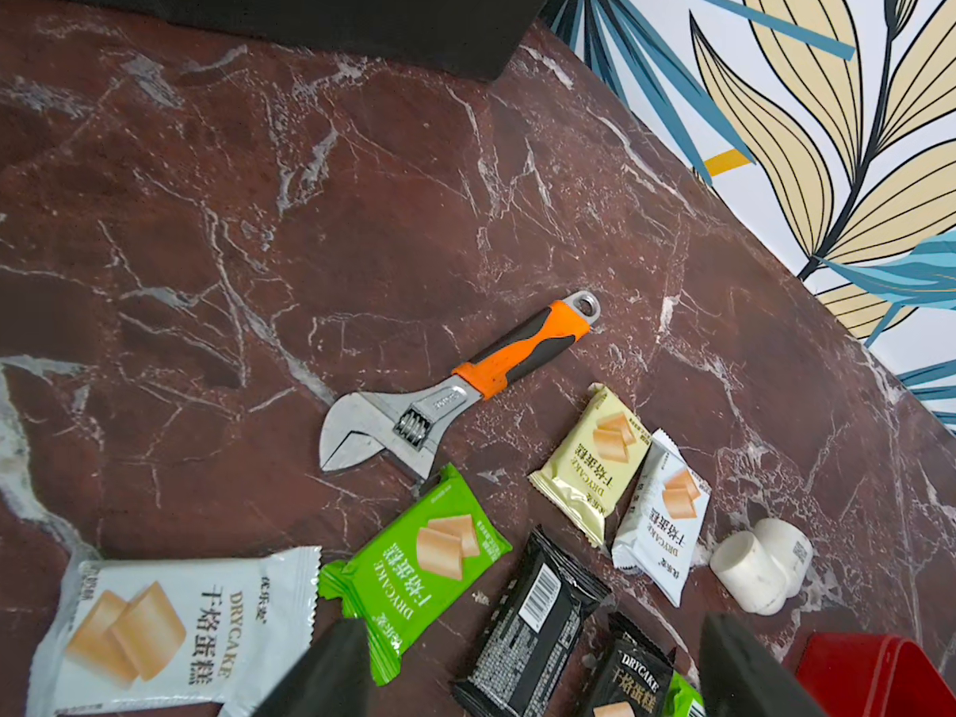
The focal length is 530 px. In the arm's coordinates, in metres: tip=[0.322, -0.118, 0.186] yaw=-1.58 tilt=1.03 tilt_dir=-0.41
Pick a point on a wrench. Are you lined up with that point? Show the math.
Wrench: at (372, 422)
Where the gripper would land if it went straight down: (308, 620)
Offset right in the image ≈ 0.012 m
Offset up in the image ≈ 0.080 m
Image right, in the arm's axes = (cos(yaw), sin(yaw)) = (cos(-1.58), sin(-1.58)) = (-0.009, -1.000)
Image up, in the arm's axes = (-sin(yaw), cos(yaw)) = (1.000, -0.009)
Move = offset right × image right + offset up × image up = 0.012 × (-0.009, -1.000) + 0.080 × (1.000, -0.009) = (0.080, -0.013) m
Target = tip + move = (0.322, -0.118) + (0.080, -0.013) = (0.402, -0.131) m
Length of the move = √(0.080² + (-0.013)²) = 0.081 m
Lined up (within 0.02 m)? 0.081 ≥ 0.02, so no
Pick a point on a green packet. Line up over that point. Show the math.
Green packet: at (420, 564)
Where the gripper would land if it went straight down: (308, 620)
Offset right in the image ≈ 0.042 m
Offset up in the image ≈ 0.021 m
Image right, in the arm's axes = (cos(yaw), sin(yaw)) = (cos(-1.58), sin(-1.58)) = (-0.009, -1.000)
Image up, in the arm's axes = (-sin(yaw), cos(yaw)) = (1.000, -0.009)
Move = offset right × image right + offset up × image up = 0.042 × (-0.009, -1.000) + 0.021 × (1.000, -0.009) = (0.021, -0.042) m
Target = tip + move = (0.322, -0.118) + (0.021, -0.042) = (0.343, -0.160) m
Length of the move = √(0.021² + (-0.042)²) = 0.047 m
Lined up before the move (within 0.02 m)? 0.047 ≥ 0.02, so no
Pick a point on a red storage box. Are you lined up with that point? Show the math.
Red storage box: at (875, 683)
Where the gripper would land if it went straight down: (308, 620)
Offset right in the image ≈ 0.308 m
Offset up in the image ≈ -0.033 m
Image right, in the arm's axes = (cos(yaw), sin(yaw)) = (cos(-1.58), sin(-1.58)) = (-0.009, -1.000)
Image up, in the arm's axes = (-sin(yaw), cos(yaw)) = (1.000, -0.009)
Move = offset right × image right + offset up × image up = 0.308 × (-0.009, -1.000) + (-0.033) × (1.000, -0.009) = (-0.036, -0.308) m
Target = tip + move = (0.322, -0.118) + (-0.036, -0.308) = (0.286, -0.426) m
Length of the move = √((-0.036)² + (-0.308)²) = 0.310 m
Lined up (within 0.02 m)? 0.310 ≥ 0.02, so no
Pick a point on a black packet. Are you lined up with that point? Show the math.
Black packet: at (552, 593)
Where the gripper would land if it went straight down: (308, 620)
Offset right in the image ≈ 0.113 m
Offset up in the image ≈ 0.011 m
Image right, in the arm's axes = (cos(yaw), sin(yaw)) = (cos(-1.58), sin(-1.58)) = (-0.009, -1.000)
Image up, in the arm's axes = (-sin(yaw), cos(yaw)) = (1.000, -0.009)
Move = offset right × image right + offset up × image up = 0.113 × (-0.009, -1.000) + 0.011 × (1.000, -0.009) = (0.010, -0.113) m
Target = tip + move = (0.322, -0.118) + (0.010, -0.113) = (0.332, -0.231) m
Length of the move = √(0.010² + (-0.113)²) = 0.113 m
Lined up (within 0.02 m)? 0.113 ≥ 0.02, so no
